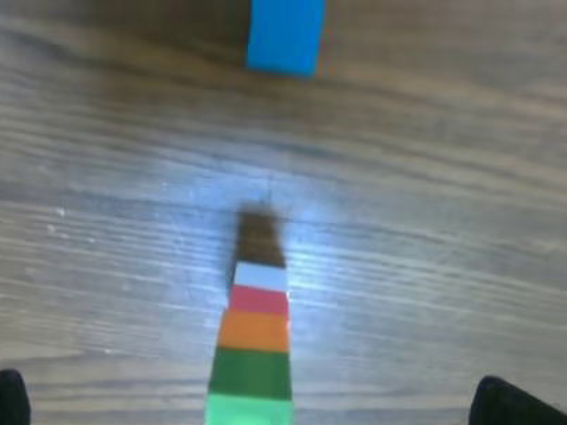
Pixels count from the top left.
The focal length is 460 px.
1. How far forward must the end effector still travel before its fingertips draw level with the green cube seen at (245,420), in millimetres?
24
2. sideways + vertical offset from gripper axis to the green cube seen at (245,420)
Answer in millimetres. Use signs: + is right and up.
-1, -35
